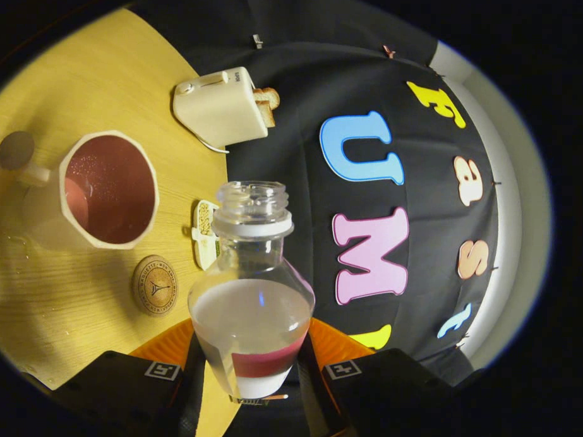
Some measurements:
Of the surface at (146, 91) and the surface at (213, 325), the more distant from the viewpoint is the surface at (146, 91).
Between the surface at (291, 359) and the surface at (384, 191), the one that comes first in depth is the surface at (291, 359).
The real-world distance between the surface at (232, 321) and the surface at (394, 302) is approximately 82.3 cm.
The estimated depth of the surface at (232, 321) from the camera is 7.4 cm.
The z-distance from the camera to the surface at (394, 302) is 68.7 cm.
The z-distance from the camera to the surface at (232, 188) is 7.9 cm.
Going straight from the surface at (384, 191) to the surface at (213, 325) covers 73.3 cm.
